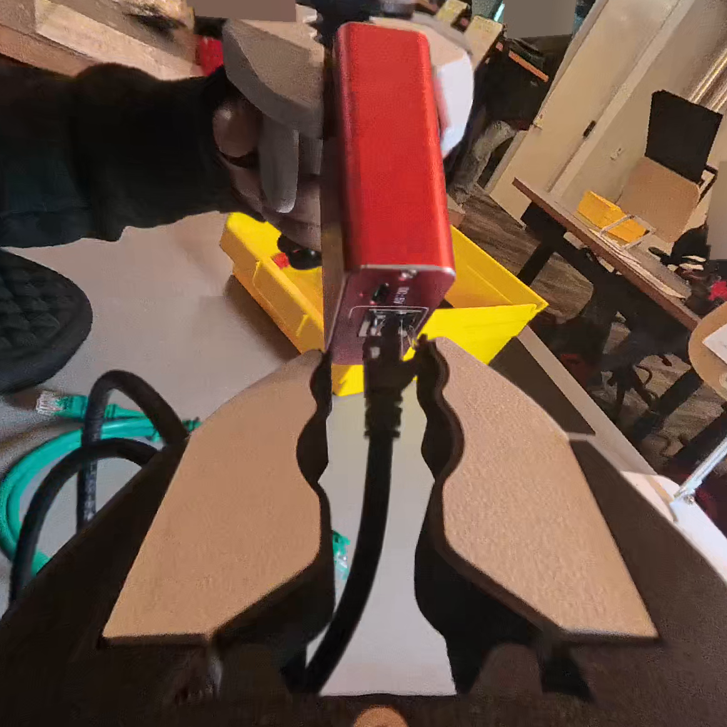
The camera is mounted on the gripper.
Prompt: More than 4 cm between the camera and the switch located at 387,169? Return a boolean.
Response: True

Prompt: Is the surface at 386,691 farther from the camera than the surface at 642,171, or is it the other way around?
Response: The surface at 642,171

Prompt: More than 10 cm between the camera and the surface at 266,488? Return a boolean.
Response: False

Prompt: Work out how far the surface at 258,171 is from the switch located at 387,169. Measure in cm.
Response: 12.2 cm

